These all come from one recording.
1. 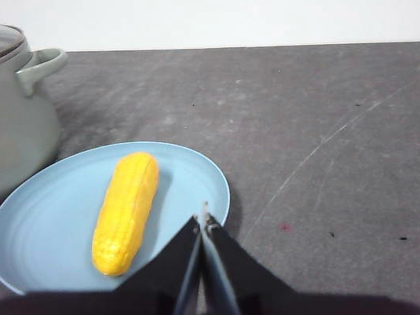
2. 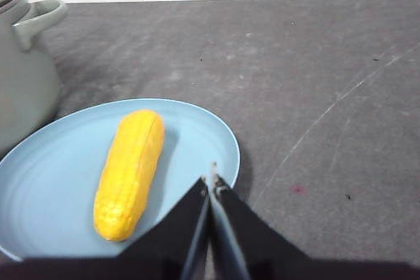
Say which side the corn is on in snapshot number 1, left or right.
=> left
